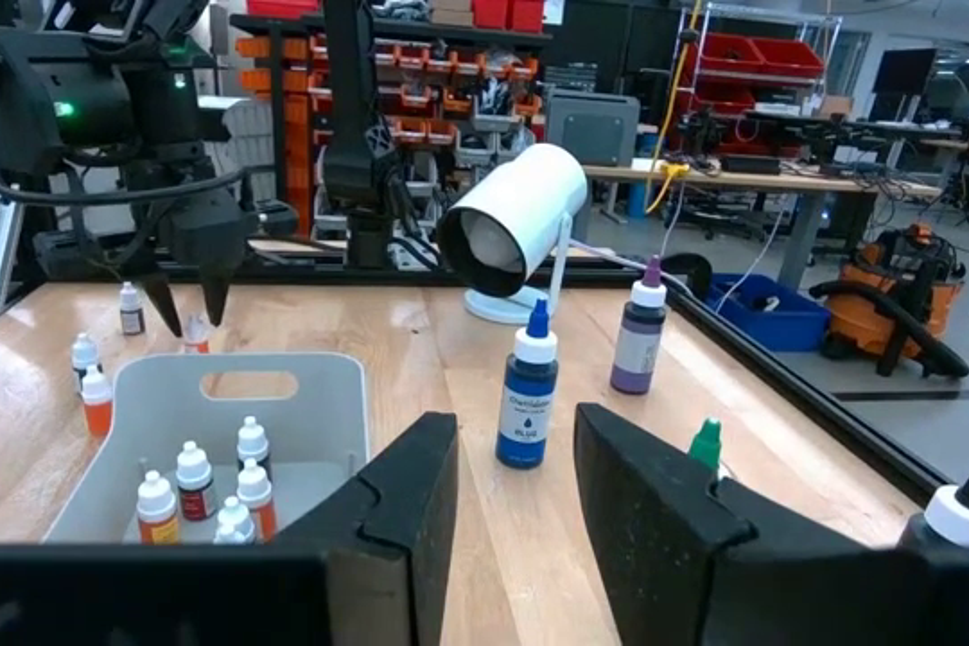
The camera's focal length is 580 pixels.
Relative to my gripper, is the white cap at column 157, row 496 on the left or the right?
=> left
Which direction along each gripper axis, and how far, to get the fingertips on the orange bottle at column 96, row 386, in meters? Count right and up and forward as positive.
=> [-0.247, -0.113, 0.239]
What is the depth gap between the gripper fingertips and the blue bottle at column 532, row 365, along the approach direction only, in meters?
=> 0.228
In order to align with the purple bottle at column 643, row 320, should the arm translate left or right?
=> right
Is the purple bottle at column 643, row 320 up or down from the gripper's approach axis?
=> down
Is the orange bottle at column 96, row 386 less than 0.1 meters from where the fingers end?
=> No
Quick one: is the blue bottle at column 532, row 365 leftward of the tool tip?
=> No
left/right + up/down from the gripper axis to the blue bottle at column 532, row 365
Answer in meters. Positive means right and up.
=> [0.032, -0.092]
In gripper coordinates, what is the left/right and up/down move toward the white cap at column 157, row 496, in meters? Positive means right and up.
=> [-0.162, -0.125]
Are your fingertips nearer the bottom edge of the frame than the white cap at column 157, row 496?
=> No
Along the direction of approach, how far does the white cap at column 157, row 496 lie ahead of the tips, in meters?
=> 0.144
